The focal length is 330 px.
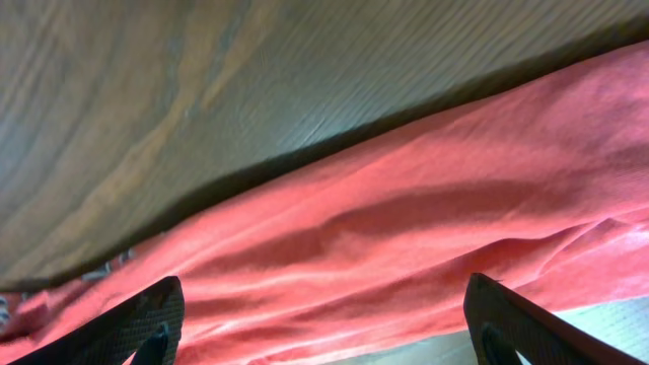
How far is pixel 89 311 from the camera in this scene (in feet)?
0.835

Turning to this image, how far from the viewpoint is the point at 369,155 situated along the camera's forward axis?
0.183 m

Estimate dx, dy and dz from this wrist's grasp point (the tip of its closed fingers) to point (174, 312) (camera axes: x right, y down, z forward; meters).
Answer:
(-0.040, 0.002, -0.004)

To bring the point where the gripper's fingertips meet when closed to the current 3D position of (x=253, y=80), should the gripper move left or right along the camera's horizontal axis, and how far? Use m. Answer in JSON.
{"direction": "left", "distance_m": 0.037}

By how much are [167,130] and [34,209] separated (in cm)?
12.3

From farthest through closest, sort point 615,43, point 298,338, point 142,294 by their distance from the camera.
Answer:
point 298,338 → point 615,43 → point 142,294

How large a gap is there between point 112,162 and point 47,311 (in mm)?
158

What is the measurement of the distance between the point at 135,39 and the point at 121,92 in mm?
32

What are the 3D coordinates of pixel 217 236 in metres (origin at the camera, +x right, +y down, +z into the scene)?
(-0.067, 0.036, 0.213)

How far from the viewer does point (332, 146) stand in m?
0.189

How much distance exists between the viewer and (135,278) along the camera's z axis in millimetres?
235

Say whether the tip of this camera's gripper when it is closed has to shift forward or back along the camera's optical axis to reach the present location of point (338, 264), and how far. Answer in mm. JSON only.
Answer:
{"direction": "forward", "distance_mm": 108}

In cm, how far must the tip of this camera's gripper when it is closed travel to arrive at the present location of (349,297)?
14.5

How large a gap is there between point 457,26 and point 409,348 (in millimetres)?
228

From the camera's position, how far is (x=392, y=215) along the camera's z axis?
0.190 m

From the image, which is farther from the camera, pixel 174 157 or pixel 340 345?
pixel 340 345

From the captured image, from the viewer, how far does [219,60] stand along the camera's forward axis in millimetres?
173

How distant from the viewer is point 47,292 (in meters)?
0.258

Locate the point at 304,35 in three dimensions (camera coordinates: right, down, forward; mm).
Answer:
(-8, -73, 165)

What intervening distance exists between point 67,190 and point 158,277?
83mm

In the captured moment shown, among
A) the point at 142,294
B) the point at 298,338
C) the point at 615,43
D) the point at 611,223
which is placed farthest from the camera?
the point at 298,338

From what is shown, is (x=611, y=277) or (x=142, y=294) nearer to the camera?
(x=142, y=294)

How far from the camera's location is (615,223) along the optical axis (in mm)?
188

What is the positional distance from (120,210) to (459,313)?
0.244 m

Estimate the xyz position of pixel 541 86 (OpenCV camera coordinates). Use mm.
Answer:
(109, -47, 162)

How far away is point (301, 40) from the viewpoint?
166 mm

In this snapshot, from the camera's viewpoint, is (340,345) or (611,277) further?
(340,345)
